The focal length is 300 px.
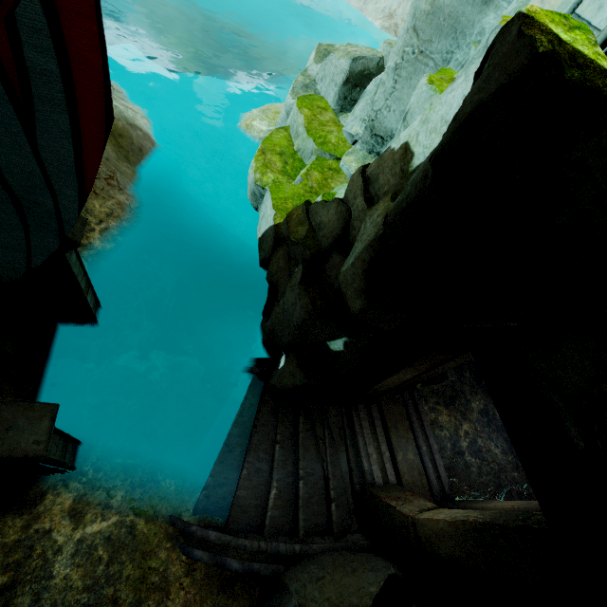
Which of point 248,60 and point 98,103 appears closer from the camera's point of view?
point 98,103

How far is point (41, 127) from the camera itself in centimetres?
156

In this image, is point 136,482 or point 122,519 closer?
point 122,519

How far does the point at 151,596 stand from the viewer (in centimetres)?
532

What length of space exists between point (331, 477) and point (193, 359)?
4.77 m

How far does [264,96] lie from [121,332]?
1616 cm

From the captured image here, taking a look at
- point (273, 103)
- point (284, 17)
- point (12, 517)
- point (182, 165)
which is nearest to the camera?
point (12, 517)

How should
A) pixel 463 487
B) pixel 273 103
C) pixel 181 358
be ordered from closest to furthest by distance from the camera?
pixel 463 487 → pixel 181 358 → pixel 273 103

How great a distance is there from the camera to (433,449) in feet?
22.6

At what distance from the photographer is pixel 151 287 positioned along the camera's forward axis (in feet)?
30.1

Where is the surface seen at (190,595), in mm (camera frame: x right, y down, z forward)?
(-2036, 5240, 5453)

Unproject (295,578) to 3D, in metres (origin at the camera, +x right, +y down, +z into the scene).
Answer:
(-0.14, 4.70, 5.19)

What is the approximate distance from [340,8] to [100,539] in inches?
1844

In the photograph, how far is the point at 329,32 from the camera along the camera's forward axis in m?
32.9

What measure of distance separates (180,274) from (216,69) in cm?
2765

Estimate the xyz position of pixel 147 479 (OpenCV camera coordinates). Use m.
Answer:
(-3.38, 3.81, 6.57)

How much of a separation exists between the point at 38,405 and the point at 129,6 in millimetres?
38924

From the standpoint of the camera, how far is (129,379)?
7.83m

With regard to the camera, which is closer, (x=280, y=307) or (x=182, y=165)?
(x=280, y=307)

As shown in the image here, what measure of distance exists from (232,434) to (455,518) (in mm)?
5034

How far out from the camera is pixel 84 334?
7.88m

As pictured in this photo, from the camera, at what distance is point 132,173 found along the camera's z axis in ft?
34.8

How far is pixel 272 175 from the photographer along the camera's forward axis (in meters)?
9.17
